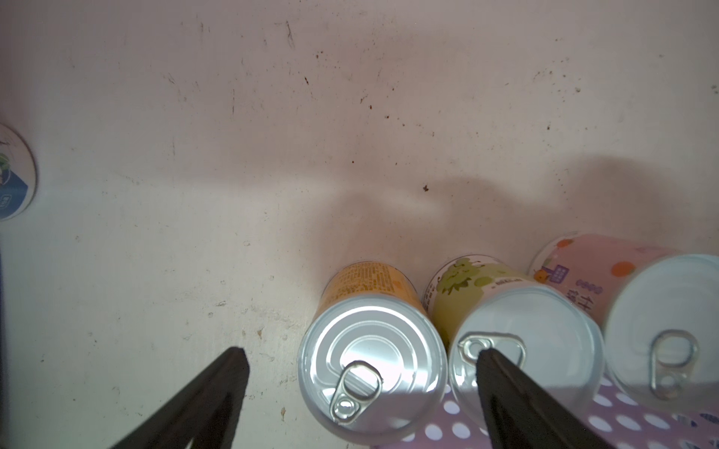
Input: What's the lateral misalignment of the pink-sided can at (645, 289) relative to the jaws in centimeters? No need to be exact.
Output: 14 right
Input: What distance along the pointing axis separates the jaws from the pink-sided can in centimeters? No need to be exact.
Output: 3
